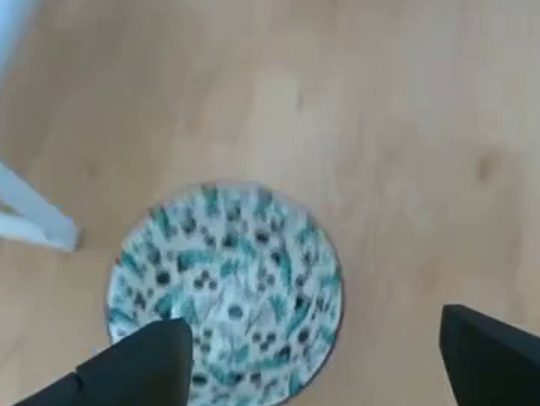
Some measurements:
Question: Figure out whether the patterned bowl near x=228, y=266 lies left or right of the hand.
Answer: left

Question: Robot, how far forward along the tool axis is the patterned bowl near x=228, y=266 from your fingertips? Use mm.
Answer: about 168 millimetres

